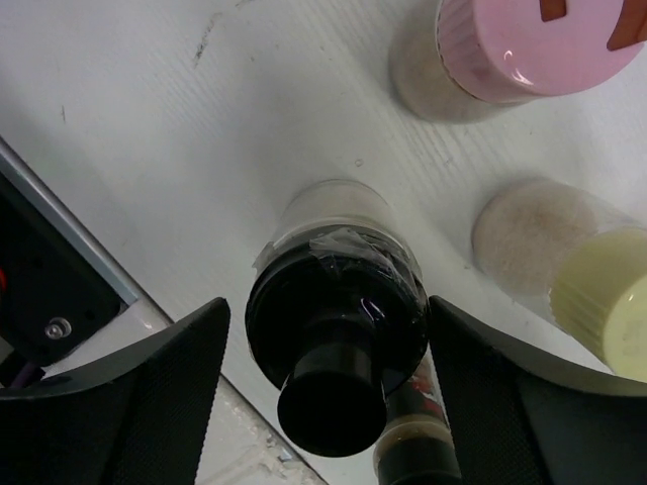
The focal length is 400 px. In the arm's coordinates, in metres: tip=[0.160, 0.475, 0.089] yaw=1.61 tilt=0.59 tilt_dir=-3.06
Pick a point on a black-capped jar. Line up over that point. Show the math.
Black-capped jar: at (339, 333)
Going straight down, the gripper lands at: (327, 296)
Error right in the image ≈ 0.004 m
Error up in the image ≈ 0.011 m, after correcting for the viewing angle (in raw pixels, the point is below the landing spot)
Image right, in the arm's axes = (cos(yaw), sin(yaw)) = (cos(1.61), sin(1.61)) = (-0.039, 0.999)
Image up, in the arm's axes = (-sin(yaw), cos(yaw)) = (-0.999, -0.039)
Move = error right × image right + error up × image up = 0.004 × (-0.039, 0.999) + 0.011 × (-0.999, -0.039) = (-0.011, 0.004) m
Goal = tip + move = (0.160, 0.475) + (-0.011, 0.004) = (0.149, 0.479) m
Distance to move = √((-0.011)² + 0.004²) = 0.012 m
Lined up to begin with (within 0.02 m)? 0.012 < 0.02, so yes
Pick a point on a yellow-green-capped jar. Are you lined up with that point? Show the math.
Yellow-green-capped jar: at (596, 293)
Going straight down, the gripper lands at: (327, 296)
Error right in the image ≈ 0.088 m
Error up in the image ≈ 0.010 m
Image right, in the arm's axes = (cos(yaw), sin(yaw)) = (cos(1.61), sin(1.61)) = (-0.039, 0.999)
Image up, in the arm's axes = (-sin(yaw), cos(yaw)) = (-0.999, -0.039)
Move = error right × image right + error up × image up = 0.088 × (-0.039, 0.999) + 0.010 × (-0.999, -0.039) = (-0.013, 0.088) m
Goal = tip + move = (0.160, 0.475) + (-0.013, 0.088) = (0.147, 0.563) m
Distance to move = √((-0.013)² + 0.088²) = 0.089 m
Lined up (within 0.02 m)? 0.089 ≥ 0.02, so no
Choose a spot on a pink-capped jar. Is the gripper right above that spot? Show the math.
Pink-capped jar: at (505, 51)
Going straight down, the gripper lands at: (327, 296)
Error right in the image ≈ 0.046 m
Error up in the image ≈ 0.079 m
Image right, in the arm's axes = (cos(yaw), sin(yaw)) = (cos(1.61), sin(1.61)) = (-0.039, 0.999)
Image up, in the arm's axes = (-sin(yaw), cos(yaw)) = (-0.999, -0.039)
Move = error right × image right + error up × image up = 0.046 × (-0.039, 0.999) + 0.079 × (-0.999, -0.039) = (-0.081, 0.043) m
Goal = tip + move = (0.160, 0.475) + (-0.081, 0.043) = (0.079, 0.518) m
Distance to move = √((-0.081)² + 0.043²) = 0.092 m
Lined up (within 0.02 m)? 0.092 ≥ 0.02, so no
